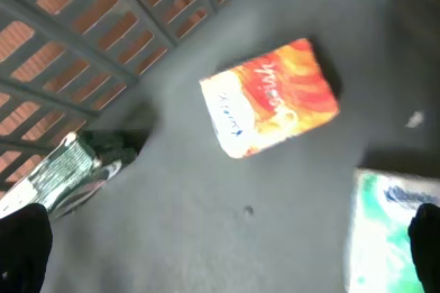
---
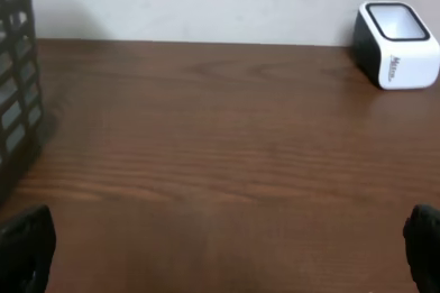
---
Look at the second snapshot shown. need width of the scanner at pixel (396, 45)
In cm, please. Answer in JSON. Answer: {"value_cm": 12.5}
